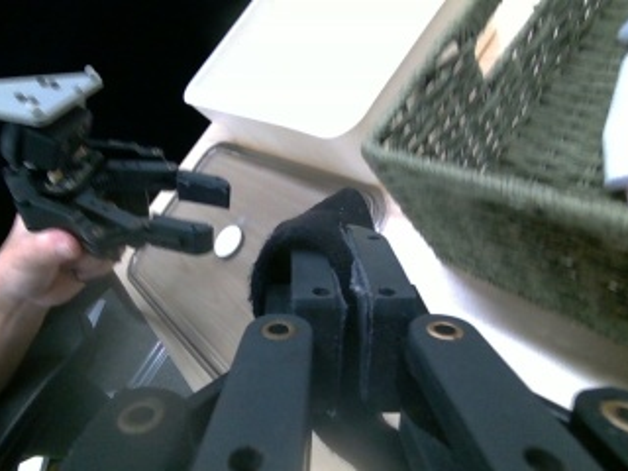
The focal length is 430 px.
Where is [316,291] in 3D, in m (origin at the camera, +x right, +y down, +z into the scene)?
(0.000, 0.011, 0.085)

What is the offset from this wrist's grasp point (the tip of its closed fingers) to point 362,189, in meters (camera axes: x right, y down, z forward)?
(0.036, -0.047, 0.251)

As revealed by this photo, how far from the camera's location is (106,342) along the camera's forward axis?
18.15 inches

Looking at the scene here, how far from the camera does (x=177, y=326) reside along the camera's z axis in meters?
0.413

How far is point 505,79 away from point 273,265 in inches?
8.75

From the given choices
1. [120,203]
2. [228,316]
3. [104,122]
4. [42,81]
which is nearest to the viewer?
[42,81]

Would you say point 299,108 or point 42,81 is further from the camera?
point 299,108

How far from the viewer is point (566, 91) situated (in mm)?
296

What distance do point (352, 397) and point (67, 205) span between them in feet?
0.813

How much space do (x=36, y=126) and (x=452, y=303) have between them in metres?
0.278

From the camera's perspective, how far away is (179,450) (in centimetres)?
5.1

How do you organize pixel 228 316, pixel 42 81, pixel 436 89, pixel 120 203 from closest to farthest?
pixel 436 89
pixel 42 81
pixel 120 203
pixel 228 316

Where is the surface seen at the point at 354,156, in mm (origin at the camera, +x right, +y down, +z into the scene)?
(30, -60, 325)

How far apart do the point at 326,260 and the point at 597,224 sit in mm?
98

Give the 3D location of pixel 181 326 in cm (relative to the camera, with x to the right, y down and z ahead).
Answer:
(-12.9, 8.9, 41.0)

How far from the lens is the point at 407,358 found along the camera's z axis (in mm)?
74

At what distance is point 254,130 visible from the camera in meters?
0.420

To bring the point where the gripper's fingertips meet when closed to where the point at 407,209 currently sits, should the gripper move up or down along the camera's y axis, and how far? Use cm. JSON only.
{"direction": "up", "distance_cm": 2.3}

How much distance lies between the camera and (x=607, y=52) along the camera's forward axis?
0.965 feet

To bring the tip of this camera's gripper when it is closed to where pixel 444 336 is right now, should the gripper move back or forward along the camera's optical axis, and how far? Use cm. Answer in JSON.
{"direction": "back", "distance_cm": 4.0}

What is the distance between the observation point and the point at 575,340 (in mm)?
229

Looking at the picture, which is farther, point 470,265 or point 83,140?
point 83,140

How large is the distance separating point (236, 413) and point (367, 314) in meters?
0.037

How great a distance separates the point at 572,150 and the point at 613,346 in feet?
0.405

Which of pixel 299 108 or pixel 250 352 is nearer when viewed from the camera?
pixel 250 352

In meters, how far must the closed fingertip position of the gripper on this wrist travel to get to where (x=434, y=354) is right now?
0.049

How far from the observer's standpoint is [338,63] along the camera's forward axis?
0.445 m
